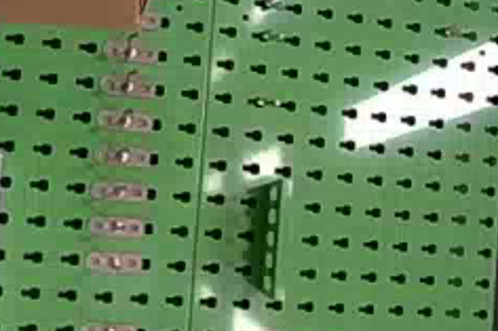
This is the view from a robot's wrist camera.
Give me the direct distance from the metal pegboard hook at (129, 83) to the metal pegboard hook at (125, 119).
2.4 in
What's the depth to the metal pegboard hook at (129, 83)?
29.3 in
